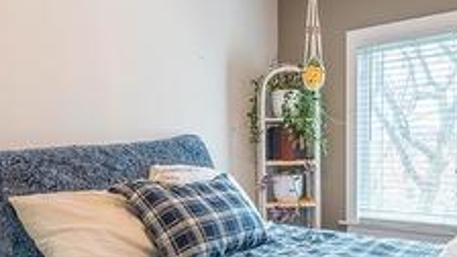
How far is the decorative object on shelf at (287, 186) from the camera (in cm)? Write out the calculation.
Edges: (271, 187), (303, 187)
Real size ≈ 21.7 cm
Size in the image = 303 − 271 = 32 px
Focal length ≈ 450 px
Distance = focal length × real size ÷ size in the image = 450 × 21.7 ÷ 32 = 305.2 cm
